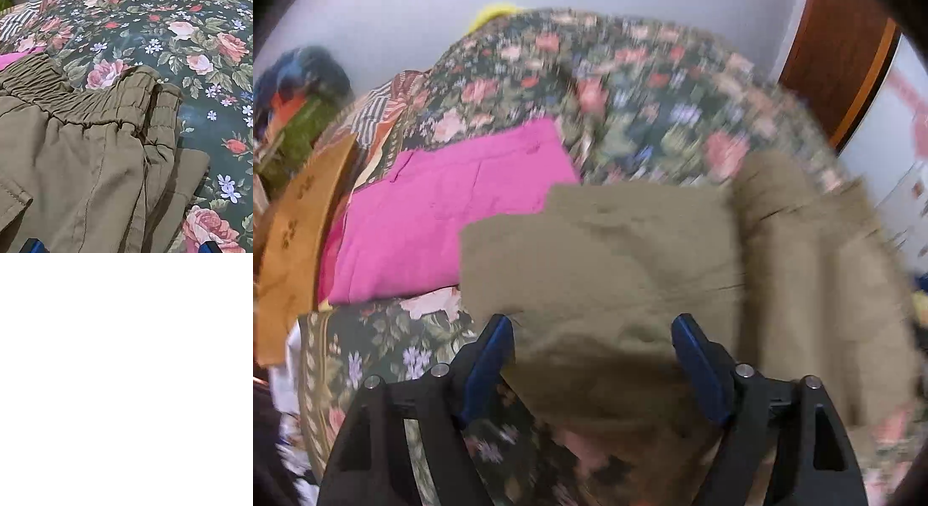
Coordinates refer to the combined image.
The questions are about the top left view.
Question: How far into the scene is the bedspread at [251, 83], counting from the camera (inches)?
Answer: 11.1

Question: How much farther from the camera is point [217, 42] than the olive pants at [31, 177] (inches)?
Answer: 6.8

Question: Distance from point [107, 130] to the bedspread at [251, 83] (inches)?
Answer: 8.0

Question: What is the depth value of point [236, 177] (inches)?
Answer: 7.8

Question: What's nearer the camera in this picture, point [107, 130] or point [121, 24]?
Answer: point [107, 130]

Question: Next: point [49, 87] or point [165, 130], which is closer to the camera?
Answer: point [165, 130]

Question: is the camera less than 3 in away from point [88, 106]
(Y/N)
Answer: N

